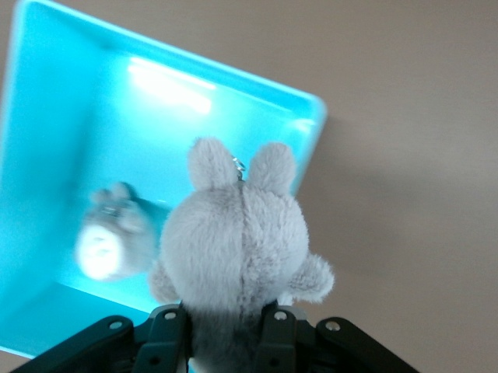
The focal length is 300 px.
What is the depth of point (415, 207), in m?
0.35
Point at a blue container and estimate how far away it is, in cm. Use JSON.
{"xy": [70, 140], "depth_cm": 32.7}
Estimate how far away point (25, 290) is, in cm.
34.0
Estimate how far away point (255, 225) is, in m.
0.12
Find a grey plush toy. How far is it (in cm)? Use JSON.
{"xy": [237, 242], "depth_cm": 11.6}
